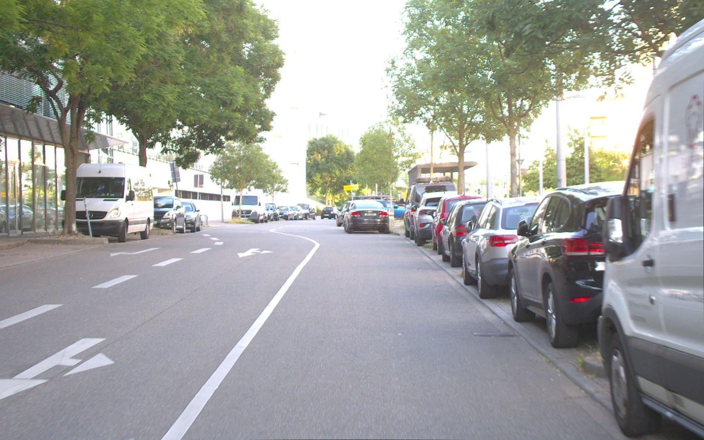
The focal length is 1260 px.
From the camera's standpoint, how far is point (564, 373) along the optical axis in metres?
11.3

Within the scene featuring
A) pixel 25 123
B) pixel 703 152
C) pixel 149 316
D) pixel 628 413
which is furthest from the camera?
pixel 25 123

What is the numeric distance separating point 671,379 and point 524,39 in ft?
13.3

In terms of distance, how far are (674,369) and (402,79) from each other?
29.1 m

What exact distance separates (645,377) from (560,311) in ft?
16.7

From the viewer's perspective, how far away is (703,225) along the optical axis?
20.0 feet

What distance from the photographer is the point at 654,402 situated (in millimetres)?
7560

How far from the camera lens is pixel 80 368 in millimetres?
11244

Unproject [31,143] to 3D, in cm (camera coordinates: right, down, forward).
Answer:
(-1166, -262, 4608)

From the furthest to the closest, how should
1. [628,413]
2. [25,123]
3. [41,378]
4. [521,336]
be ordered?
[25,123] → [521,336] → [41,378] → [628,413]

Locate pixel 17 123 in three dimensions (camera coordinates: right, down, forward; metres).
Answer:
(-11.76, -3.25, 44.48)

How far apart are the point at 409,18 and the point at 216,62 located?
239 inches

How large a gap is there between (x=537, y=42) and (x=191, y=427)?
421 cm

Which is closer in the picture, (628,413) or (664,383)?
(664,383)

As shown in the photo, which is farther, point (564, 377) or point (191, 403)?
point (564, 377)

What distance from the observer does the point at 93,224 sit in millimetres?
38998

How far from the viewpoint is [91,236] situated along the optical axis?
36.3m

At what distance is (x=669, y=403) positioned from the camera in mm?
7107

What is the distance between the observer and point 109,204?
129ft

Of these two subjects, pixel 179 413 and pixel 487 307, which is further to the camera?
pixel 487 307

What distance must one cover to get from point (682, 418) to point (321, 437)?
237 cm

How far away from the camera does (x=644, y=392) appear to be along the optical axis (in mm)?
7662

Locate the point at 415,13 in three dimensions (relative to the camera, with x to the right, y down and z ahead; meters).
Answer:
(1.91, -5.76, 36.11)
